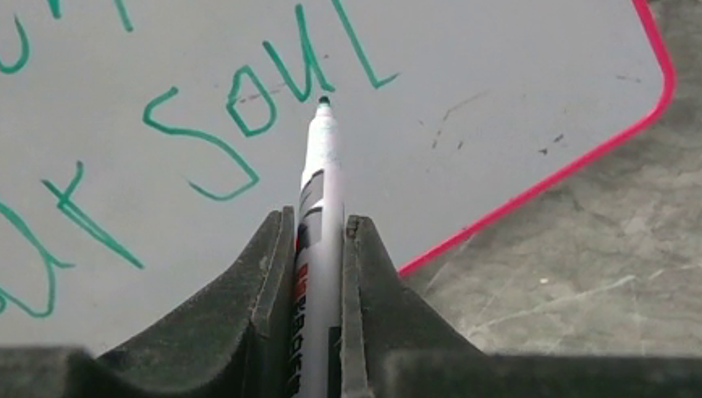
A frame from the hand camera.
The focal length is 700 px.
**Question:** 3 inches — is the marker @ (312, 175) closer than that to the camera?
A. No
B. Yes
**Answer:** A

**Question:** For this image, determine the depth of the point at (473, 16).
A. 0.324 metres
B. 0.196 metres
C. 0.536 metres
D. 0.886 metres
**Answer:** A

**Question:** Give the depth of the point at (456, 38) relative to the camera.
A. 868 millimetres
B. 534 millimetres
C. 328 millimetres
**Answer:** C

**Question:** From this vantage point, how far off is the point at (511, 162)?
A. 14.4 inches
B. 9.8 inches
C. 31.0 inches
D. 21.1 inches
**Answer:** A

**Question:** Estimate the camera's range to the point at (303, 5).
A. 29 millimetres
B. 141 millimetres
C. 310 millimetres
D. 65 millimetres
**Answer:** C

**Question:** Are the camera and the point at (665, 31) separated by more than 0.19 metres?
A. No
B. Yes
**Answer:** B

